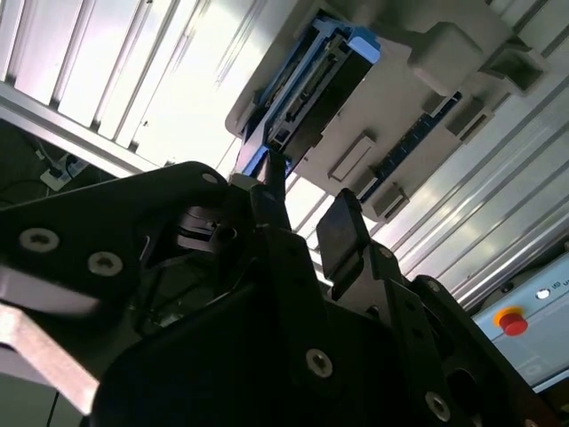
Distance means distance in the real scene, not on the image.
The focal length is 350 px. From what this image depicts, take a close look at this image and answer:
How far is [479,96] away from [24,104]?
436 millimetres

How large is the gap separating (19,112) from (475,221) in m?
0.506

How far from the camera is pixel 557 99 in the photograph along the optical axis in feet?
1.133

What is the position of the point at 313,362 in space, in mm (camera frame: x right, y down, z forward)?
(6, 29, 67)

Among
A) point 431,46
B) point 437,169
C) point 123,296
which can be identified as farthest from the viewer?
point 437,169

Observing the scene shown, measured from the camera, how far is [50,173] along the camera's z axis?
1252 millimetres

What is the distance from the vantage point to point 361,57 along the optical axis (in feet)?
0.571

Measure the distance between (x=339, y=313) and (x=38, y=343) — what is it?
0.066 meters

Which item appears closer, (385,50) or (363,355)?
(363,355)

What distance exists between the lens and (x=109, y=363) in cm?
6.6

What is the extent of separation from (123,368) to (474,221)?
44.3 cm

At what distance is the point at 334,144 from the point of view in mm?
354

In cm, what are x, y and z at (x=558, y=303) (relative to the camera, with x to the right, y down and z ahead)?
(35.3, 11.9, 44.6)

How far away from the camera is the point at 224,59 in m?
0.320

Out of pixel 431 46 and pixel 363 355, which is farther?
pixel 431 46

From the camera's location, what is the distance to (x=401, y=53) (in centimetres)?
22.9

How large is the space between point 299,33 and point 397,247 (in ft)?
0.900

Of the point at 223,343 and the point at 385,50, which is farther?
the point at 385,50

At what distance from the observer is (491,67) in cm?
31.3

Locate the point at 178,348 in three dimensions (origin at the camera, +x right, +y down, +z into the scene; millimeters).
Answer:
(-19, 26, 65)

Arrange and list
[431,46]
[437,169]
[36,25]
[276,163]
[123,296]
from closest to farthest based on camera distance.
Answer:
[123,296] → [276,163] → [431,46] → [36,25] → [437,169]

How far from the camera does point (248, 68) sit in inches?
12.77

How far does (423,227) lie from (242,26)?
0.297 meters
